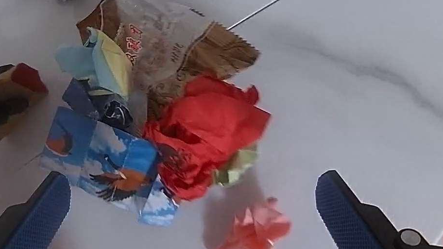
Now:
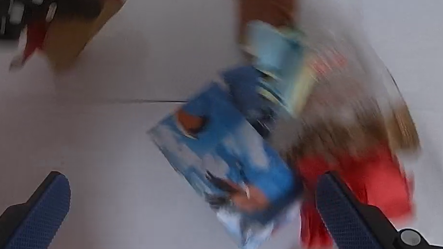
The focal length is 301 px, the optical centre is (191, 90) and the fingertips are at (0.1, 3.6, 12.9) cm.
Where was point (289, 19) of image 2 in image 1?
[105, 20]
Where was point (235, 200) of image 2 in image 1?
[117, 186]
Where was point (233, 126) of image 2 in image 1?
[90, 130]
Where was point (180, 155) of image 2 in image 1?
[68, 172]
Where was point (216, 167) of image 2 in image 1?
[93, 168]
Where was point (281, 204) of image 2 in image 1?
[153, 172]
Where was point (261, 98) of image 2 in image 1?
[96, 98]
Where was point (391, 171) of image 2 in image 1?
[220, 94]
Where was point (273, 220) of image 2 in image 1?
[154, 187]
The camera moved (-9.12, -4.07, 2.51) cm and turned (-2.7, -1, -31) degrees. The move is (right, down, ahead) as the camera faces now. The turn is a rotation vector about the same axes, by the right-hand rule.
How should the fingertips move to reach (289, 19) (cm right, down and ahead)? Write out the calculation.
Same point in image 1: (105, 20)
Lens distortion: small
Without the rotation = (105, 20) rotated by (2.7, 1, 31) degrees = (162, -28)
Parallax in x = 162 - 289 = -127 px
Pixels from centre = 162 - 191 = -29 px
Depth = (focal length * move right - pixels from centre * move ahead) / parallax = (301 * (-9.12) - (-29) * 2.51) / (-127) = (-2745.12 - (-72.79)) / (-127) = -2672.33 / (-127) = 21.0 cm
Right of the camera ~ 7.2 cm
Down from the camera ~ -5.3 cm
Offset = (right, down, depth) - fingertips = (7.2, -5.3, 21.0) - (0.1, 3.6, 12.9) = (7.1, -8.9, 8.1) cm
Between the fingers? no
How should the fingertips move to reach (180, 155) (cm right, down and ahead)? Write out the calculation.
Same point in image 1: (68, 172)
Lens distortion: too large to triangulate
Depth by eye ~ 16.9 cm
Right of the camera = (x - centre x) * depth / focal length = (180 - 191) * 16.9 / 301 = -0.6 cm
Down from the camera = (y - centre y) * depth / focal length = (155 - 90) * 16.9 / 301 = 3.6 cm
Offset = (right, down, depth) - fingertips = (-0.6, 3.6, 16.9) - (0.1, 3.6, 12.9) = (-0.7, 0.0, 4.0) cm
Between the fingers? no
